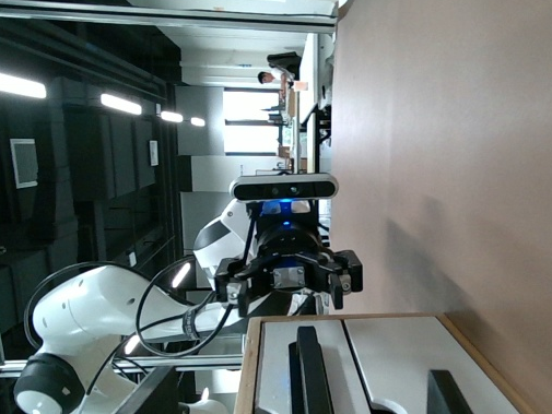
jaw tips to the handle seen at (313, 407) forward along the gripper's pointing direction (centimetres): 6
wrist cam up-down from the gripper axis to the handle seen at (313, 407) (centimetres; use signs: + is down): +5
